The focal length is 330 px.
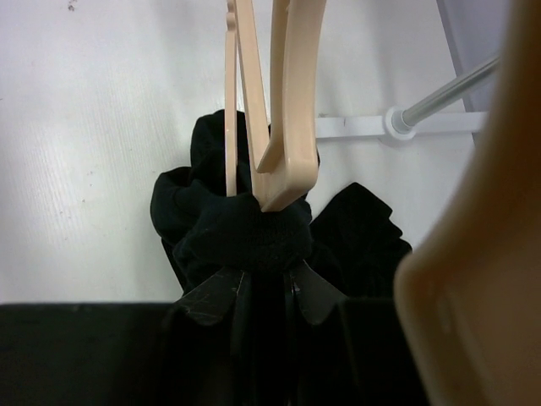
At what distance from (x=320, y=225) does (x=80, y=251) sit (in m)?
0.305

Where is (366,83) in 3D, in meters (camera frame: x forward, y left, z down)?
(0.509, -0.152, -0.182)

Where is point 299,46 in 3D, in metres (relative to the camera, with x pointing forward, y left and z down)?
(0.061, -0.006, -0.029)

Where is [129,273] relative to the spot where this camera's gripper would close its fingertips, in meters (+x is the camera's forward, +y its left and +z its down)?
(0.254, 0.168, 0.067)

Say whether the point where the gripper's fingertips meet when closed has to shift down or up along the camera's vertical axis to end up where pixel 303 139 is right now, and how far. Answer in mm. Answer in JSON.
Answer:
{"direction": "up", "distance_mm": 34}

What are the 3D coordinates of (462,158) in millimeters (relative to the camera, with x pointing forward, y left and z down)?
(538, -318, -70)

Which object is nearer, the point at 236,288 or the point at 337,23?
the point at 236,288

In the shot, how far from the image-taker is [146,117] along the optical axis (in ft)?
1.399

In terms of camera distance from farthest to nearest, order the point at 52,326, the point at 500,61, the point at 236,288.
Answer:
the point at 500,61 > the point at 236,288 > the point at 52,326

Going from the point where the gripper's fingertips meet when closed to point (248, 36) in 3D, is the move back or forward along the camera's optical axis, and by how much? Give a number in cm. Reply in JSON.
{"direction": "back", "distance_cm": 2.4}

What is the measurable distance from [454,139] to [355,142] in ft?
0.590

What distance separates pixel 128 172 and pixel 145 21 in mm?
205

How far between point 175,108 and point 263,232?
374 mm

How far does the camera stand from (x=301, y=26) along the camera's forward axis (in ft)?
0.198

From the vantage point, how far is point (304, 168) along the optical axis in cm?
7.1

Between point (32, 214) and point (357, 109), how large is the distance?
45.4 cm

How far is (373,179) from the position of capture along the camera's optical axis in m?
0.496

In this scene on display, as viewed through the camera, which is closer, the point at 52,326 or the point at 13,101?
the point at 52,326

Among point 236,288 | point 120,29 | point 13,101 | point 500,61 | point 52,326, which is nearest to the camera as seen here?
point 52,326

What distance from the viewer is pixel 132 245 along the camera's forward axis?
0.407 metres

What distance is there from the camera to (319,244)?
457 millimetres

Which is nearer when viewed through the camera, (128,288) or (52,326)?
(52,326)

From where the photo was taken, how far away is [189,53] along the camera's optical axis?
1.470 feet

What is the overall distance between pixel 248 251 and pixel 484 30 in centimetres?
61.9

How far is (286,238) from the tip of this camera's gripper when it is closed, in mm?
44

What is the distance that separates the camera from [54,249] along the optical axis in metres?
0.386

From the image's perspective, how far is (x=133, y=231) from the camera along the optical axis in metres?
0.409
